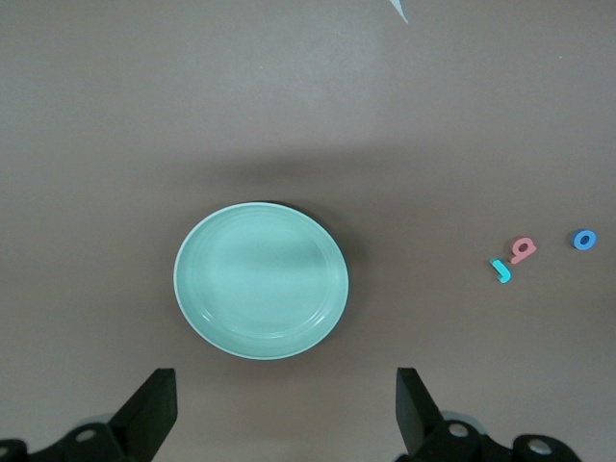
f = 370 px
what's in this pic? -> A round mint-green plate on a plain grey-brown surface, with three small colourful character-shaped pieces off to the right and dark gripper fingers at the bottom edge.
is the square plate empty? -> Plate's round, but yes, it's empty.
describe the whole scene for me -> Looking down at a mostly bare grey-brown surface with an empty teal plate left of centre. Pink, light blue and darker blue character-shaped pieces sit to the right, and a pale pointed scrap pokes in at the top edge. Two black gripper fingers come in from the bottom corners.
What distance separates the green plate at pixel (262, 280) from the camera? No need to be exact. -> It's roughly 45 cm from the lens.
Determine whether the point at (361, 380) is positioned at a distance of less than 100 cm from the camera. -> yep
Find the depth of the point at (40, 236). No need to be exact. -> That's 43 cm.
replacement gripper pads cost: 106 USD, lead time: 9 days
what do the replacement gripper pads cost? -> 106 USD
